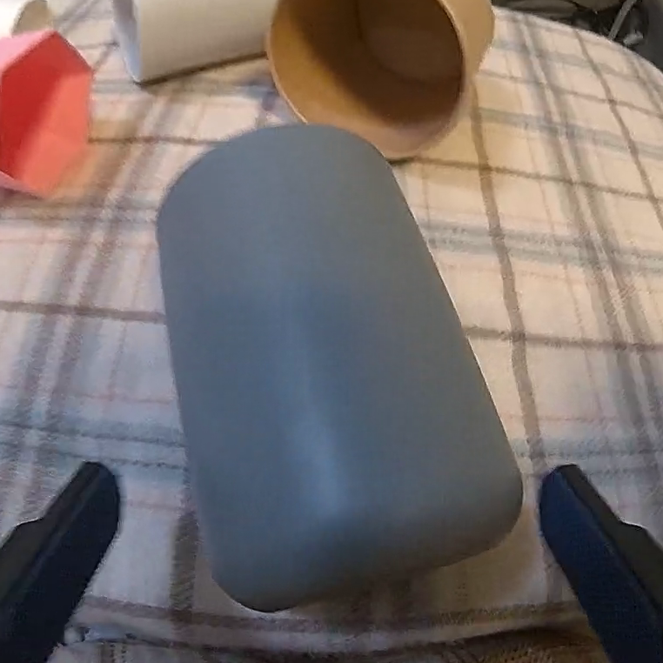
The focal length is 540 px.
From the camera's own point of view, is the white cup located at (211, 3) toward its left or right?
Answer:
Left.
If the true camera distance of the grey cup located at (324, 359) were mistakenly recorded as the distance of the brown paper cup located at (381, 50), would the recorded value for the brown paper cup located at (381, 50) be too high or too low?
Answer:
Too low.
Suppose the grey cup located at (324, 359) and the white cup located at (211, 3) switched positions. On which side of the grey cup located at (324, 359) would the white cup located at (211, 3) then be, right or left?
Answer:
Right.
